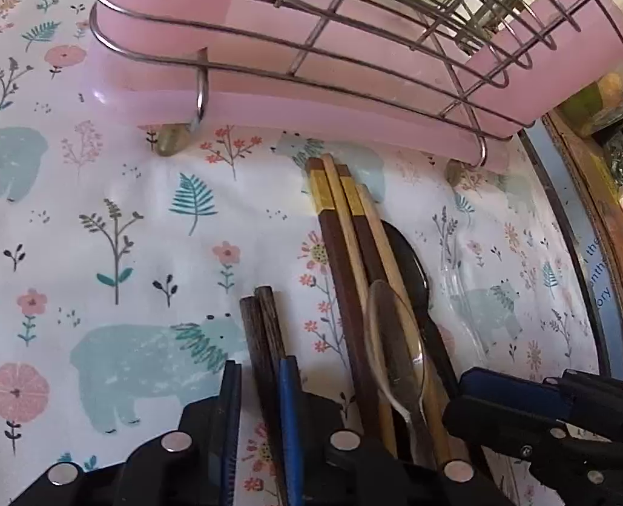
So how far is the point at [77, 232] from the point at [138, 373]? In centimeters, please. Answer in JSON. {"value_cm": 6.3}
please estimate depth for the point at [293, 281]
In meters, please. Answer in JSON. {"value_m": 0.163}
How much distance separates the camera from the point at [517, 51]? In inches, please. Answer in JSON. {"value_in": 6.3}
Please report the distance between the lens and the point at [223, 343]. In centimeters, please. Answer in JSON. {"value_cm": 14.0}
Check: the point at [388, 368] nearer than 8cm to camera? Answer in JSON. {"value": false}
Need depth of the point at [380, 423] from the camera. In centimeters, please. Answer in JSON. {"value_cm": 13.4}
